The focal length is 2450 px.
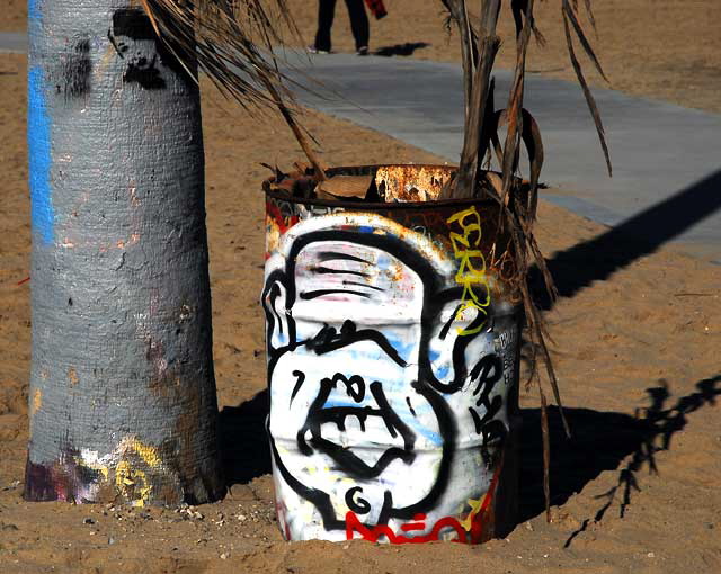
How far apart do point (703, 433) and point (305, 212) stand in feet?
9.97

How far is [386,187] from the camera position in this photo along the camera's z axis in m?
7.79

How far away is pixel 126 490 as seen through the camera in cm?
771

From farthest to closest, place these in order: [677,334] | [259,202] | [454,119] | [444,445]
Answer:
1. [454,119]
2. [259,202]
3. [677,334]
4. [444,445]

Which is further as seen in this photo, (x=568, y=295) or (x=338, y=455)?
(x=568, y=295)

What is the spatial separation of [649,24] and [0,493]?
30755 millimetres

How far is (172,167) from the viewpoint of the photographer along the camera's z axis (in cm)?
747

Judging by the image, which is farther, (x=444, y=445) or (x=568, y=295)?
(x=568, y=295)

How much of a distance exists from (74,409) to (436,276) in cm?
148

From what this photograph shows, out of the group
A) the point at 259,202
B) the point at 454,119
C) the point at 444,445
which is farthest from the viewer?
the point at 454,119

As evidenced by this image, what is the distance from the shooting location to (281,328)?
702 cm

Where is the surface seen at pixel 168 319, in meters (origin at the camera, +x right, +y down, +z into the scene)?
(-0.59, 0.10, 7.59)

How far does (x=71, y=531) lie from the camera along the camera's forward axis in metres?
7.32

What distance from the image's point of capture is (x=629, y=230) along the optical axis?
51.2 ft

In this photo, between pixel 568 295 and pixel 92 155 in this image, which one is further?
pixel 568 295

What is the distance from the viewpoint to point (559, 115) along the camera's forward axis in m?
23.6

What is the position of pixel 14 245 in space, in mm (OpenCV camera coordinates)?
(-2048, -243, 14516)

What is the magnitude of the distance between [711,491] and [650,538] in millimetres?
885

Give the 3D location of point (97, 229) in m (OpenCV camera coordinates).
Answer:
(-0.79, -0.17, 7.37)

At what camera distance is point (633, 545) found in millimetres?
7340

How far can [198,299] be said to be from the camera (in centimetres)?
776

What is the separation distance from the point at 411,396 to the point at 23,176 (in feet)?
39.2

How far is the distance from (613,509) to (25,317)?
4880 millimetres
